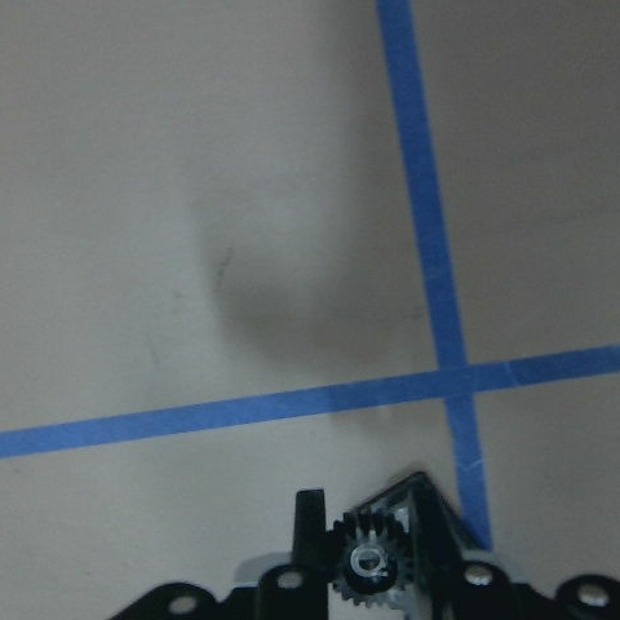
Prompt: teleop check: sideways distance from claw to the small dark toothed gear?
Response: 0.2 centimeters right

